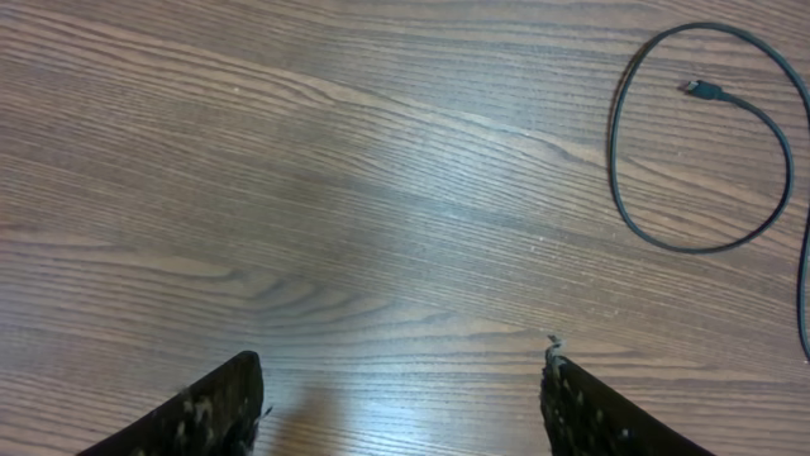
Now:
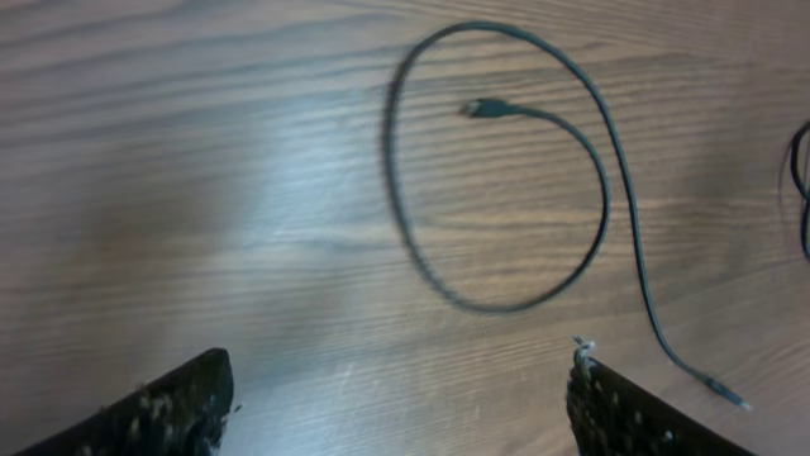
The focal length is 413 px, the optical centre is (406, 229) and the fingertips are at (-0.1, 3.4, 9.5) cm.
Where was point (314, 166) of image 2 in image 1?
[566, 97]
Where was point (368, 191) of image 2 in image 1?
[595, 125]
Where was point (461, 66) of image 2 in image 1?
[691, 54]
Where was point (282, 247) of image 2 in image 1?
[530, 141]
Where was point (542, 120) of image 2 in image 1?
[747, 112]
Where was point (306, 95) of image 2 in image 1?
[575, 50]
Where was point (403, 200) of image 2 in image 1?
[616, 139]
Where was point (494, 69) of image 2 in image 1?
[718, 62]
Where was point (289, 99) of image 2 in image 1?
[564, 50]
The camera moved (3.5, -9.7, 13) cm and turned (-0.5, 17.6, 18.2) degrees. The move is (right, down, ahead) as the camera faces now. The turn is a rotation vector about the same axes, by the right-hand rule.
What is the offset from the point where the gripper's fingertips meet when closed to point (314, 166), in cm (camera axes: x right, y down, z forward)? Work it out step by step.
In image 1: (566, 97)
Lens distortion: small
With the camera's turn undone = (566, 97) rotated by (0.5, -17.6, -18.2) degrees = (388, 78)
Disparity in y = 78 − 166 = -88 px
Pixels from centre = 78 − 229 = -151 px
Depth = (focal length × move down − pixels from centre × move ahead) ÷ disparity = (413 × (-9.7) − (-151) × 13) ÷ (-88) = (-4006.1 − (-1963)) ÷ (-88) = -2043.1 ÷ (-88) = 23.2 cm
Right of the camera = (x − centre x) × depth ÷ focal length = (314 − 406) × 23.2 ÷ 413 = -5.2 cm
Down from the camera = (y − centre y) × depth ÷ focal length = (166 − 229) × 23.2 ÷ 413 = -3.5 cm
Offset = (right, down, depth) − fingertips = (-5.2, -3.5, 23.2) − (-0.1, 3.4, 9.5) = (-5.1, -6.9, 13.7) cm
Is that point where the fingertips would close? no
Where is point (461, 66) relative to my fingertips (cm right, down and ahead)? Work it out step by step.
In image 1: (691, 54)
Lens distortion: too large to triangulate
Depth by eye ≈ 25.6 cm
Right of the camera = (x − centre x) × depth ÷ focal length = (461 − 406) × 25.6 ÷ 413 = 3.4 cm
Down from the camera = (y − centre y) × depth ÷ focal length = (66 − 229) × 25.6 ÷ 413 = -10.1 cm
Offset = (right, down, depth) − fingertips = (3.4, -10.1, 25.6) − (-0.1, 3.4, 9.5) = (3.5, -13.5, 16.1) cm
Is that point where the fingertips would close? no
